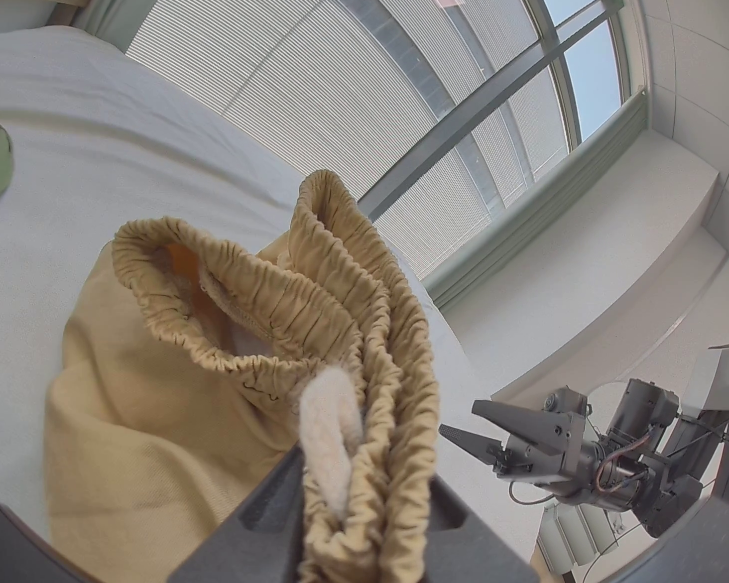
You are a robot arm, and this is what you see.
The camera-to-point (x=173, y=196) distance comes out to 0.29 m.
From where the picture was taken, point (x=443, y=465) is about 0.35 m away.
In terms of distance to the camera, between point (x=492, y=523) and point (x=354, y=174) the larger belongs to point (x=354, y=174).
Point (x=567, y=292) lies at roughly 1.57 m from the camera.
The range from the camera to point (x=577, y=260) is 1.58 m.
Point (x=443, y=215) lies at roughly 1.58 m from the camera.
